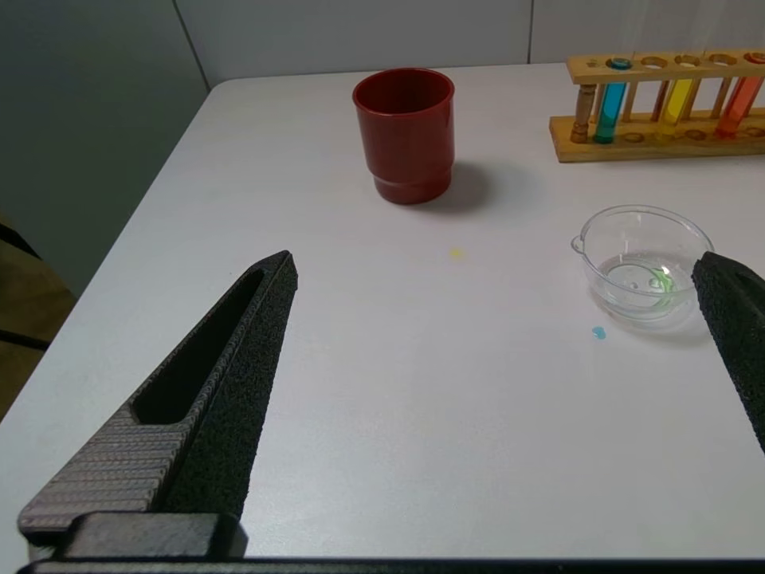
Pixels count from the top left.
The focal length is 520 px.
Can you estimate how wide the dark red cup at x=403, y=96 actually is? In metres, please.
About 0.07 m.
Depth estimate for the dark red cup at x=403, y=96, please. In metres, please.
About 0.45 m.
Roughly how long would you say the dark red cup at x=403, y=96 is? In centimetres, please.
About 11 cm.
